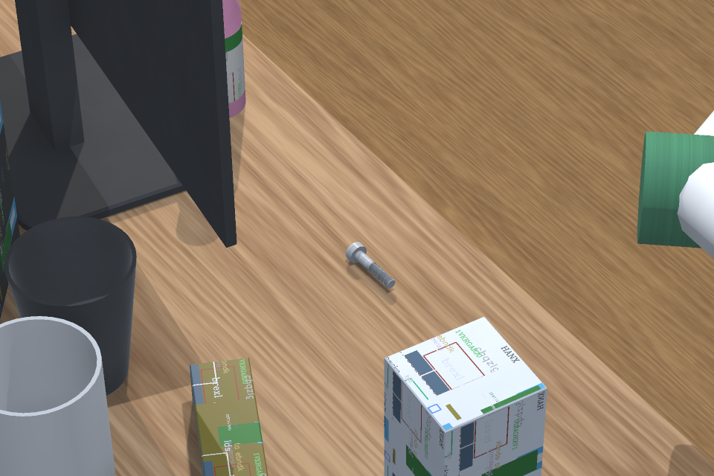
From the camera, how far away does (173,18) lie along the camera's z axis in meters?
1.475

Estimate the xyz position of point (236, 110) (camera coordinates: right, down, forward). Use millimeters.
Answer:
(-98, -104, 1829)

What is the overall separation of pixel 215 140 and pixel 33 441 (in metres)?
0.228

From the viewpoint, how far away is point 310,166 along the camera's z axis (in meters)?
1.785

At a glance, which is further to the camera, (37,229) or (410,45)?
(410,45)

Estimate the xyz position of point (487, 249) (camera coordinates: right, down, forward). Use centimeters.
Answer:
(17.2, 1.5, 295.8)

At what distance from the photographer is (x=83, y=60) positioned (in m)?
1.871

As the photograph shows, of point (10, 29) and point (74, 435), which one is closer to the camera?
point (74, 435)

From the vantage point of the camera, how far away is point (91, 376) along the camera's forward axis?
1.514m

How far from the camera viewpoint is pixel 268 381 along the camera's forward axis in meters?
1.610

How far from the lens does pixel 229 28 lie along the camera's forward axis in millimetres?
1772

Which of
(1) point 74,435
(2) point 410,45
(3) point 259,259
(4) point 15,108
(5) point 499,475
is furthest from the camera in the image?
(2) point 410,45

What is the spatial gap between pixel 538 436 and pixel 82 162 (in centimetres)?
55.6

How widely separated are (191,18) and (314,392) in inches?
12.13

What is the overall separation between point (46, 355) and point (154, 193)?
0.259m

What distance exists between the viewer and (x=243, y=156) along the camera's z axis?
179.4 centimetres

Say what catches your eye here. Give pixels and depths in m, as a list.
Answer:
- cup [79, 275]: 1.607 m

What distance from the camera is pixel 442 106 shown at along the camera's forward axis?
3.179 metres
